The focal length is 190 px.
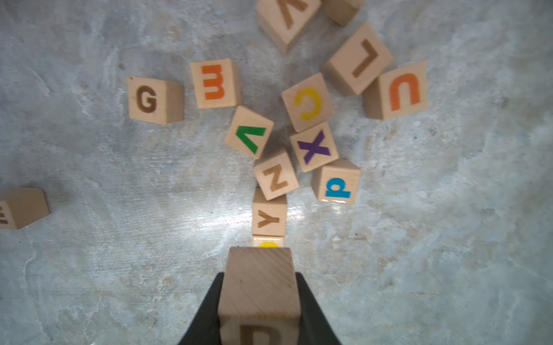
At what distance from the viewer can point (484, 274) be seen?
0.668 ft

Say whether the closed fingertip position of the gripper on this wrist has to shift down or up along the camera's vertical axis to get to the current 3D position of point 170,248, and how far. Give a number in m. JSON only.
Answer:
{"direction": "down", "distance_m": 0.031}

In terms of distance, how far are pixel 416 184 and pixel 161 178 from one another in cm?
24.7

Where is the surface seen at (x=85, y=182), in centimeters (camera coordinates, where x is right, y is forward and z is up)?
(-18.8, 20.2, -1.0)

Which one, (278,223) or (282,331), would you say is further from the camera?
(278,223)

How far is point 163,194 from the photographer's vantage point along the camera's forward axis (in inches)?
7.90

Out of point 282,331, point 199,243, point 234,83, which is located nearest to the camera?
point 282,331

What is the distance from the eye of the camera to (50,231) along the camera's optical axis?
224 millimetres

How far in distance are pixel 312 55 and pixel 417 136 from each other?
11.2 cm

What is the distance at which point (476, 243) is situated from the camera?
194 mm

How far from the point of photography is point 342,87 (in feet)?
0.477

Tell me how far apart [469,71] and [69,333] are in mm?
542

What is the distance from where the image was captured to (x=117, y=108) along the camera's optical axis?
178 millimetres

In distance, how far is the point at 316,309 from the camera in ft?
0.226

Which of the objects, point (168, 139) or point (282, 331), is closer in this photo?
point (282, 331)

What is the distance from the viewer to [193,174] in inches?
7.56

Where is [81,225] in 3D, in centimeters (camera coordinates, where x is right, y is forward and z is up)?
(-20.8, 21.9, -5.7)

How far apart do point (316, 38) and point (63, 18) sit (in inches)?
8.19

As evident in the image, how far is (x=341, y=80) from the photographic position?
13.7 centimetres

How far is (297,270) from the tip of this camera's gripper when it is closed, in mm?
138

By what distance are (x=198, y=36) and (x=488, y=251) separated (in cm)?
33.3

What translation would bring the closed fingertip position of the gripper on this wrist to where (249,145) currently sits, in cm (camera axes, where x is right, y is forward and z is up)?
(-1.3, 5.4, 7.0)

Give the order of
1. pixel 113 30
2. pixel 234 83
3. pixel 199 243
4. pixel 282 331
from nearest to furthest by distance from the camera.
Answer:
pixel 282 331 < pixel 234 83 < pixel 113 30 < pixel 199 243

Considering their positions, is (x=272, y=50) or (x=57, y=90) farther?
(x=57, y=90)

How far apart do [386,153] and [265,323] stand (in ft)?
0.539

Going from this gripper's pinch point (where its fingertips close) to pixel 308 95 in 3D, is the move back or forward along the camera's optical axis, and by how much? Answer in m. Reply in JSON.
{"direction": "forward", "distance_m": 0.041}

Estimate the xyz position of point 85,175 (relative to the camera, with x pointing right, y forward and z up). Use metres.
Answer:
(-0.186, 0.200, -0.003)
